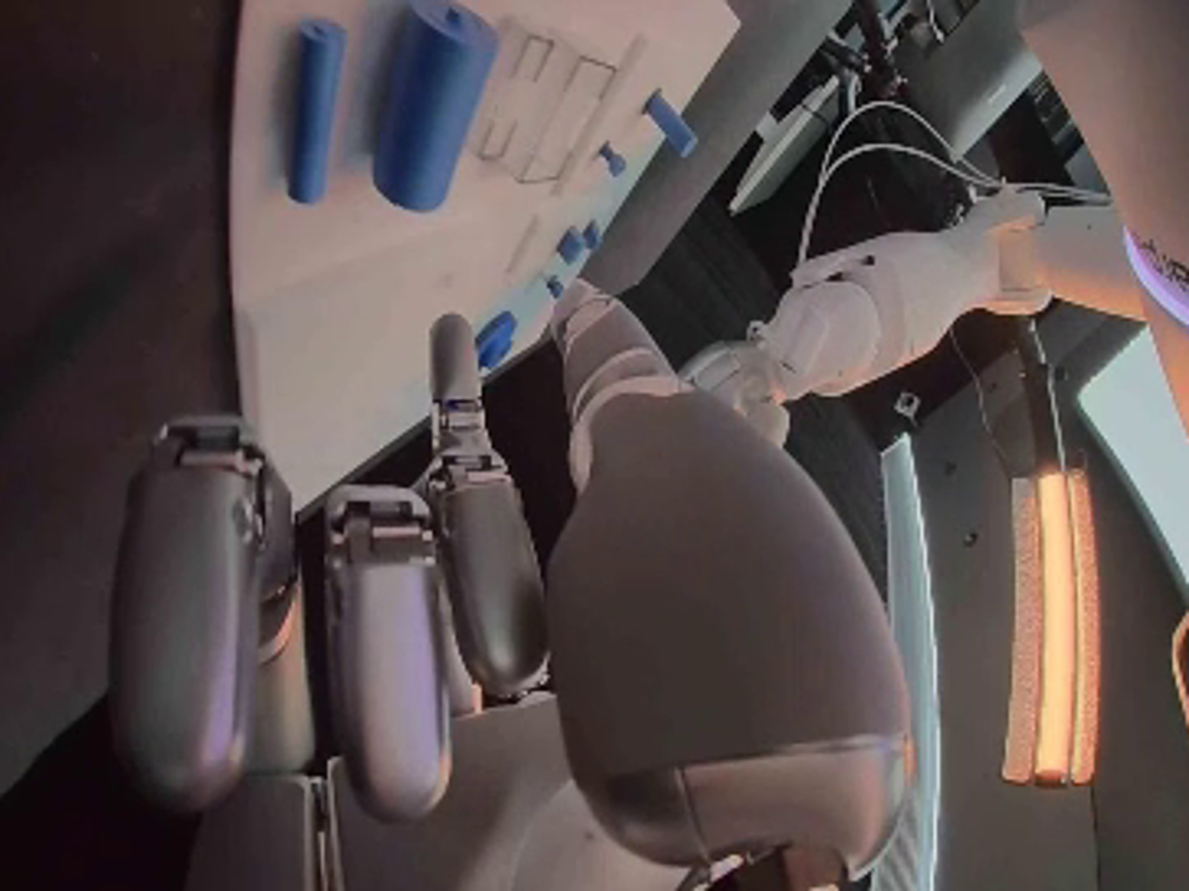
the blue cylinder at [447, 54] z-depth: 11.4 centimetres
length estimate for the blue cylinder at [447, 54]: 6.1 centimetres
